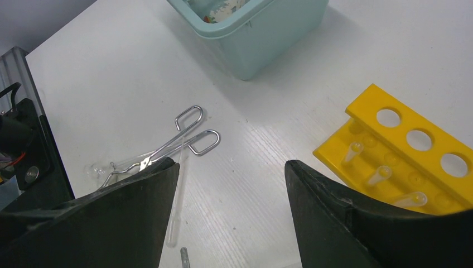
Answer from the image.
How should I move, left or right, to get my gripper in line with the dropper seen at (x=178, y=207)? Left.
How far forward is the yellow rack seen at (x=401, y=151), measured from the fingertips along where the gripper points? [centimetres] 4.5 centimetres.
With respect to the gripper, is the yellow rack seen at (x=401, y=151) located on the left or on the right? Right.
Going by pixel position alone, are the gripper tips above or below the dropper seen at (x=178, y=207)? Above.
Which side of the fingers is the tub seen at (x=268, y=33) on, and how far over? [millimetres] 45 millimetres right.
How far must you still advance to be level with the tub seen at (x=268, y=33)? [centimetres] 21.3 centimetres.
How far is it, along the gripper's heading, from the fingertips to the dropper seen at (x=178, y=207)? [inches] 2.3 inches.
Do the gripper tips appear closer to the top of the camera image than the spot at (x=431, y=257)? Yes.
